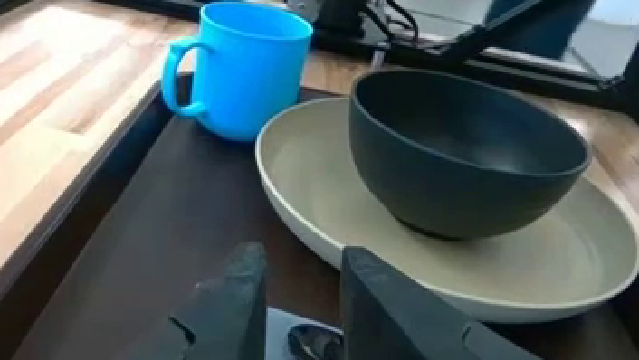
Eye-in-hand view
Pulling the teal handle to centre it in the picture: is the trailing edge its right or left side? Left
In an unaltered print of this photo, which half, right or left, should you tell a friend to check for the teal handle? Left
